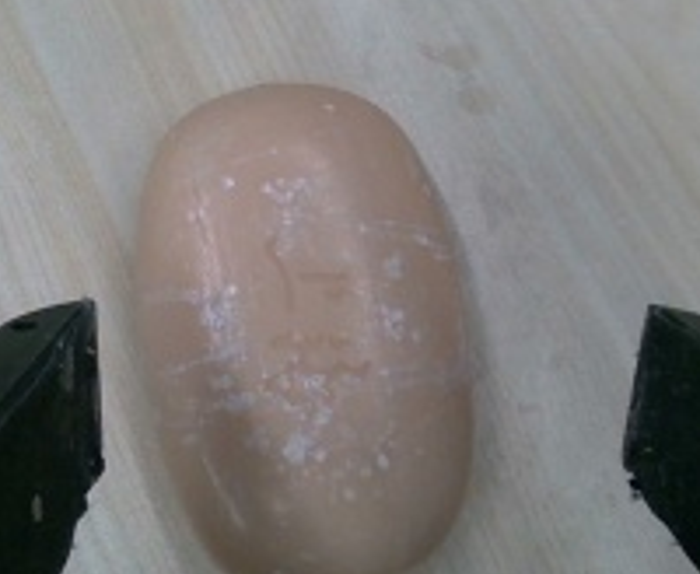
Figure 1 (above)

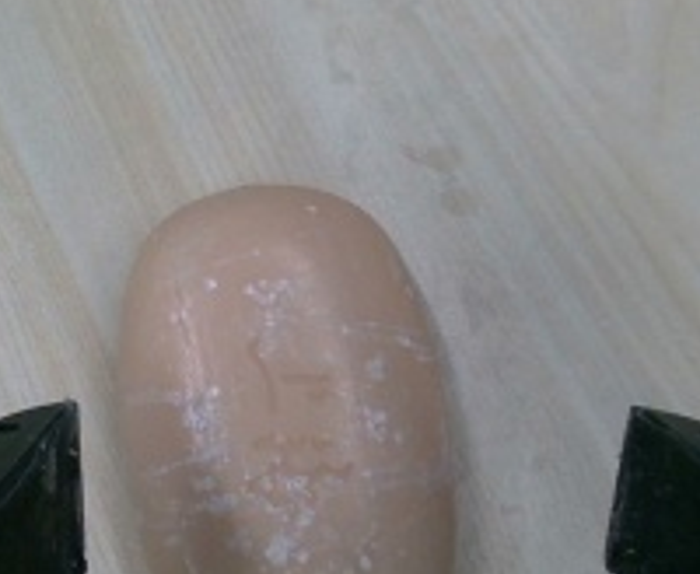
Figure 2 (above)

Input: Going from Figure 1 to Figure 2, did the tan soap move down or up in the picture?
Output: down
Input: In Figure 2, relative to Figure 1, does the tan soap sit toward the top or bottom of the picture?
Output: bottom
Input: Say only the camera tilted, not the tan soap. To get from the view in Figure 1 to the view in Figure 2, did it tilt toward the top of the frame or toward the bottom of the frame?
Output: toward the top of the frame
